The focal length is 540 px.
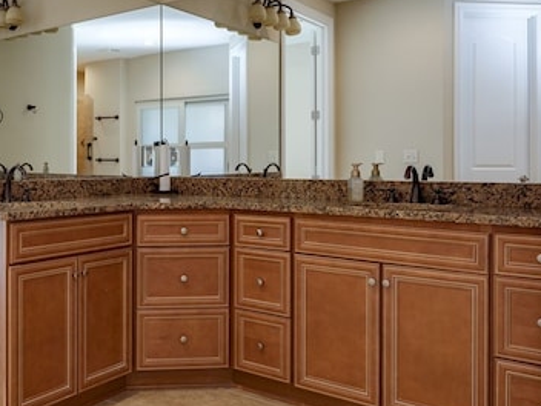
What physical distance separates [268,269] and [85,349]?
0.89m

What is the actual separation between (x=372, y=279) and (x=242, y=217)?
2.24ft

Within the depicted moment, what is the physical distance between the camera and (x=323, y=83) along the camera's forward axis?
291 cm

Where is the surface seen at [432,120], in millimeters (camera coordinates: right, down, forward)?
(768, -400, 2664)

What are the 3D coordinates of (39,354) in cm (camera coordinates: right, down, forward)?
(-92, 60, 209)

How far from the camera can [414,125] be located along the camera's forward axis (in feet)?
8.83

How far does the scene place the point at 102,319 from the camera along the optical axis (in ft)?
7.86

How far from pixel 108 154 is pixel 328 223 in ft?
5.05

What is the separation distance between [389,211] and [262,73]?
53.3 inches

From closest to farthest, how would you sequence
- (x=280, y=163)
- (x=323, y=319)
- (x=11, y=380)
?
1. (x=11, y=380)
2. (x=323, y=319)
3. (x=280, y=163)

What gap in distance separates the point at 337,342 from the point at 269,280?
40 centimetres

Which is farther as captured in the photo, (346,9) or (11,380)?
(346,9)

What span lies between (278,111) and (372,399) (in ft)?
5.20

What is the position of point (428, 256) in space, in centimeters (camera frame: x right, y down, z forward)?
(59, 20, 216)

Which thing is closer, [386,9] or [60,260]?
[60,260]

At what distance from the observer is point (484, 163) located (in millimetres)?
2540

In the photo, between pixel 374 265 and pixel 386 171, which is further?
pixel 386 171

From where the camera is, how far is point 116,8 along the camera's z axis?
3.08 metres

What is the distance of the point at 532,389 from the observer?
6.67ft

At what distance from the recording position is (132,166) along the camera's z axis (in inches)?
130

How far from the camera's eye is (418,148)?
8.78 feet

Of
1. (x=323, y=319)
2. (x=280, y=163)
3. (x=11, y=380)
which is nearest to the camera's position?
(x=11, y=380)

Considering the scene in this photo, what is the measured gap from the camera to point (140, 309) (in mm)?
2576
